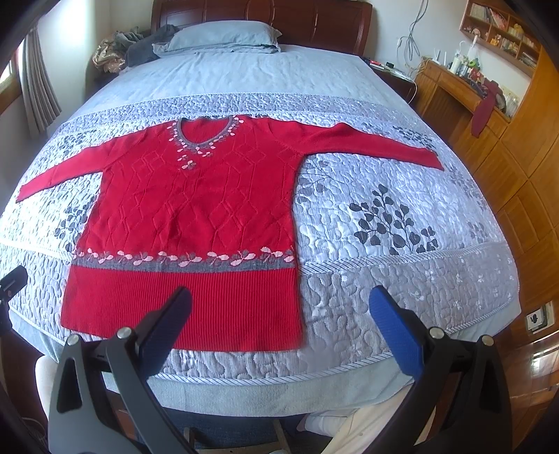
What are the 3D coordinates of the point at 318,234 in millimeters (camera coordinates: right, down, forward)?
(61, 8, 345)

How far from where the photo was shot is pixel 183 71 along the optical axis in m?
0.782

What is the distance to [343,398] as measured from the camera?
0.227m

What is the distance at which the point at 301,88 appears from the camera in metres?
0.710

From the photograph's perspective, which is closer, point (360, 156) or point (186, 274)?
point (186, 274)

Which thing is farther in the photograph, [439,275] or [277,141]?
[277,141]

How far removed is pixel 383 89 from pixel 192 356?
1.298 meters

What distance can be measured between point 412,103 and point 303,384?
2.445m

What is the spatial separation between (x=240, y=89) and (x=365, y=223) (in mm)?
671

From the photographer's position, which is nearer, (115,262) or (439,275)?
(115,262)

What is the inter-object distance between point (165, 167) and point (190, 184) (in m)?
0.095

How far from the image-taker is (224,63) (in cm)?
84.3

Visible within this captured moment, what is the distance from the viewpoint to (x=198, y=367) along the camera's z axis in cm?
22.8

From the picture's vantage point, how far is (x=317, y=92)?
2.291ft

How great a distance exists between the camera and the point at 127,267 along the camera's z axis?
27.1 cm

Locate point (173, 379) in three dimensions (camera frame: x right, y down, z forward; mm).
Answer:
(-143, 202, 211)

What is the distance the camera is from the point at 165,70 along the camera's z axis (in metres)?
0.791

